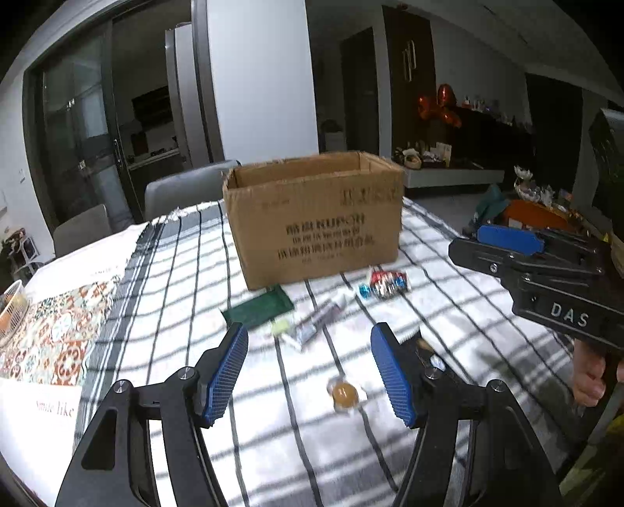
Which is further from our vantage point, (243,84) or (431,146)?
(431,146)

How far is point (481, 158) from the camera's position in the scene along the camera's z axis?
2.413 meters

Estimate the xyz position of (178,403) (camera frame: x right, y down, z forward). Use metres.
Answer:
(-0.043, 0.045, 0.061)

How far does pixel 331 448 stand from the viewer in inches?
6.51

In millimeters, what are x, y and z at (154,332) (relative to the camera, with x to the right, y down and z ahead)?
(-225, 97, 286)

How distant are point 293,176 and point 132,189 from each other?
1.499m

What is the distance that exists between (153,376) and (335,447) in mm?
226

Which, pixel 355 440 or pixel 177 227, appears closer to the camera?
pixel 355 440

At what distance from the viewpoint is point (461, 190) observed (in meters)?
2.550

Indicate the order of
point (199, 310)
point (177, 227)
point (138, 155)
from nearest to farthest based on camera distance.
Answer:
point (199, 310) < point (177, 227) < point (138, 155)

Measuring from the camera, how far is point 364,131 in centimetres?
279.0

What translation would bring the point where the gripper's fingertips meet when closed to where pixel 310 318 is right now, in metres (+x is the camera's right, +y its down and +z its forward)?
(0.001, 0.027, 0.146)

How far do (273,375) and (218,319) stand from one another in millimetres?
116

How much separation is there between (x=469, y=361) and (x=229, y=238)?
18.67 inches

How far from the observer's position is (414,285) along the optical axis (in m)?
0.324

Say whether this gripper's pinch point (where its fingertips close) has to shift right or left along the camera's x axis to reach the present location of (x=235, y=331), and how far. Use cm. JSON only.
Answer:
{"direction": "left", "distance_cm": 3.5}

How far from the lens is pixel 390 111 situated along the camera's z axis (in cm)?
208.4

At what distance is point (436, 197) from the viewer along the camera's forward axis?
2.469 m

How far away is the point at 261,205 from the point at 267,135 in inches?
49.60

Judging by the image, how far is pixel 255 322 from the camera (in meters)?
0.285

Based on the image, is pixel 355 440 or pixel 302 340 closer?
pixel 355 440

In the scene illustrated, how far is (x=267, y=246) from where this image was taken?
0.987 ft

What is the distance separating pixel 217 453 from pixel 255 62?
159.2 cm

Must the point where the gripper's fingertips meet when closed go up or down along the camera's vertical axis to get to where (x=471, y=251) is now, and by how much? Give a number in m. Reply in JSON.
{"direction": "up", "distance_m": 0.043}

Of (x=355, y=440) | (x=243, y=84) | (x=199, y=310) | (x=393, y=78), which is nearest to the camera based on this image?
(x=355, y=440)

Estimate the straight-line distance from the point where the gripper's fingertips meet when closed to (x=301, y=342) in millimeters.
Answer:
135

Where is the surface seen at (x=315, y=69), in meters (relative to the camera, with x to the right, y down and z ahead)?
(0.099, -3.040, 2.803)
